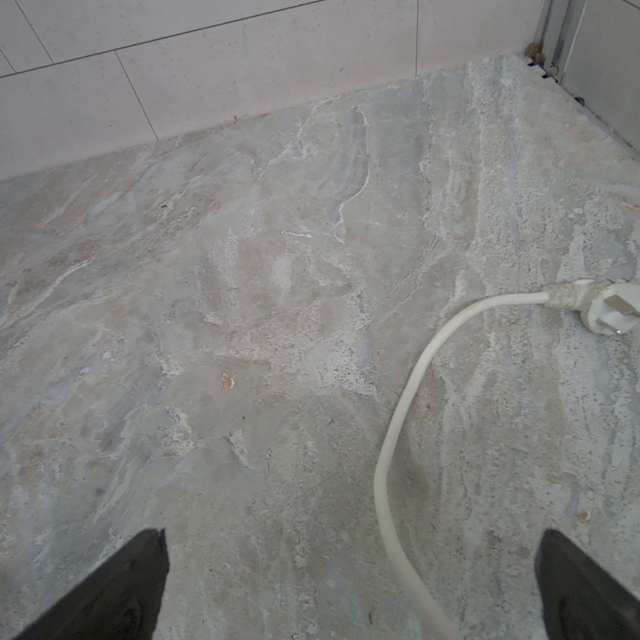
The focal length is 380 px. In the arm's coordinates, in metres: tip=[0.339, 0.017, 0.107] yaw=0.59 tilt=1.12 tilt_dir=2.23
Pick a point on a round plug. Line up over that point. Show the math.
Round plug: pixel (610, 311)
Where the gripper would land: (367, 592)
Error right in the picture ≈ 0.144 m
Error up in the picture ≈ 0.120 m
Picture right, in the arm's axes = (cos(yaw), sin(yaw)) = (cos(0.59), sin(0.59)) = (0.831, 0.556)
Picture up, in the arm's axes = (-sin(yaw), cos(yaw)) = (-0.556, 0.831)
Move = error right * picture right + error up * picture up = 0.144 * (0.831, 0.556) + 0.120 * (-0.556, 0.831) = (0.053, 0.180) m
Goal = tip + move = (0.339, 0.017) + (0.053, 0.180) = (0.392, 0.197) m
Distance to move = sqrt(0.053^2 + 0.180^2) = 0.188 m
Lined up before moving (within 0.02 m)? 0.188 >= 0.02, so no
